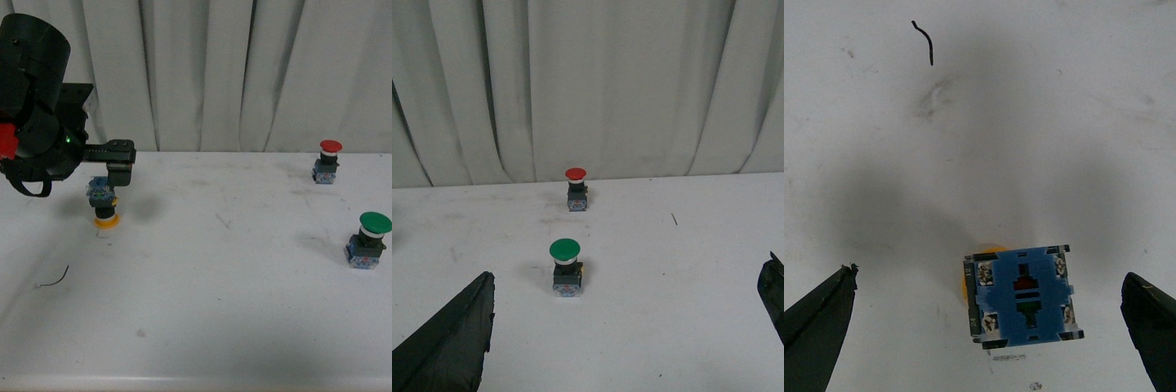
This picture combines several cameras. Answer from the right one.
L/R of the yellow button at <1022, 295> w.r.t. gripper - Right
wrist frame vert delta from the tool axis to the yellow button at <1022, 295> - 0.8cm down
